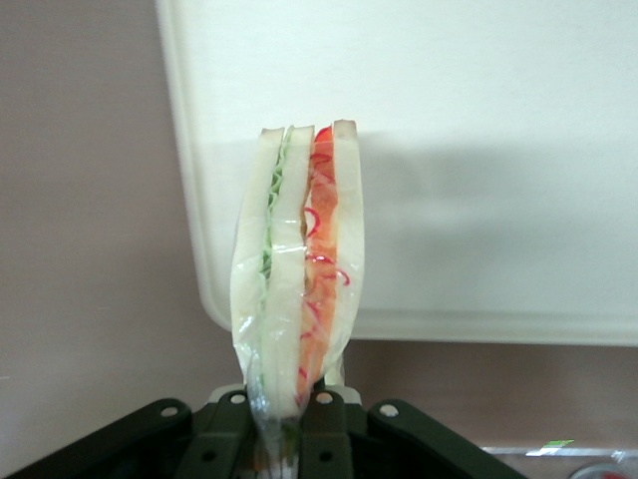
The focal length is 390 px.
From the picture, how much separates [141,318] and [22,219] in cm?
10.9

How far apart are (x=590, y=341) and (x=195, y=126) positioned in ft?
1.025

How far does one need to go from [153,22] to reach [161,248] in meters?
0.144

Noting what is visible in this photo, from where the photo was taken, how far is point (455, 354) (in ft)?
0.964

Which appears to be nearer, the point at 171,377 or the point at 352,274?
the point at 352,274

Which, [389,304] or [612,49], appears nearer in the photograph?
[612,49]

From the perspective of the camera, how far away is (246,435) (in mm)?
99

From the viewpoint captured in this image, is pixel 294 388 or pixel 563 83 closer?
pixel 294 388

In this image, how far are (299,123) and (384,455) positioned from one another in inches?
7.40

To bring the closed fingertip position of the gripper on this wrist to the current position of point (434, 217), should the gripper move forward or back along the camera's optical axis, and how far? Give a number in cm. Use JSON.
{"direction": "forward", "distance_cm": 8.8}

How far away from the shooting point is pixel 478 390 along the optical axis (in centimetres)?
30.6

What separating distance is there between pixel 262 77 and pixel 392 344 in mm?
207

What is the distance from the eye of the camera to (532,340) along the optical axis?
0.282m

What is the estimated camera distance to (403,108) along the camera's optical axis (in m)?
0.228

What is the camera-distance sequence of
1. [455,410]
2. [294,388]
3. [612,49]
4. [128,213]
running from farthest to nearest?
[455,410]
[128,213]
[612,49]
[294,388]

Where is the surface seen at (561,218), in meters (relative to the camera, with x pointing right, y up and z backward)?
(0.154, 0.017, -0.246)

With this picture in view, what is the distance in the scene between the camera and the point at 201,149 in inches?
9.69

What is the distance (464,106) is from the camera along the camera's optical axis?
8.88 inches

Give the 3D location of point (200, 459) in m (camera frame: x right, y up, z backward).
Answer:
(-0.027, -0.047, -0.085)

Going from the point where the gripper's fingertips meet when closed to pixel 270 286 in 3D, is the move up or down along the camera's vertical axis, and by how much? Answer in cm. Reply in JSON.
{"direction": "up", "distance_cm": 3.8}

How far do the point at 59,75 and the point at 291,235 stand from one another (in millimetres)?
201

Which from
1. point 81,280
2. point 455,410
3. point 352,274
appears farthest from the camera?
point 455,410

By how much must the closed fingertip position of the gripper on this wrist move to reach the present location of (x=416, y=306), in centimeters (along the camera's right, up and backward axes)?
(8.0, 0.8, -11.5)

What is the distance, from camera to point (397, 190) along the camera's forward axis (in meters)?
0.247

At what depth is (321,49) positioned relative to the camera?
0.720ft

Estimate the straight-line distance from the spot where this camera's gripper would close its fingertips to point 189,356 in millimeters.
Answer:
182

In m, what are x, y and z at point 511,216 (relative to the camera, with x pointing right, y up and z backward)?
(0.122, 0.019, -0.248)
